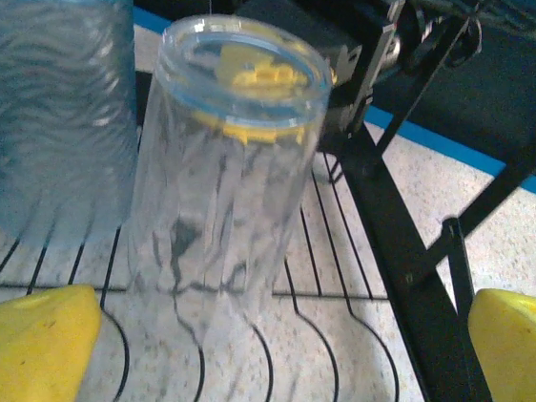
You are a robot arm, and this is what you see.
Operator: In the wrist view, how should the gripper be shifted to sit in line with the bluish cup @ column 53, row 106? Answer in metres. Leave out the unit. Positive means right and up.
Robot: [-0.104, 0.024]
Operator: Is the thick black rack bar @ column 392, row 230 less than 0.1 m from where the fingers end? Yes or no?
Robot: no
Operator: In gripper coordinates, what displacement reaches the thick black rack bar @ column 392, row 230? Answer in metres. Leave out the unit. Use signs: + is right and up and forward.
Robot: [0.069, -0.067, 0.127]
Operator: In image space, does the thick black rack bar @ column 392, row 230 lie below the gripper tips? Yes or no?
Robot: no
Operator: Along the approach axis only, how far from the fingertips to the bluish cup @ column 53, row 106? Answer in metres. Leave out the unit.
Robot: 0.092
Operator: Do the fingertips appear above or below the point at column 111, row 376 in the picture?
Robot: above
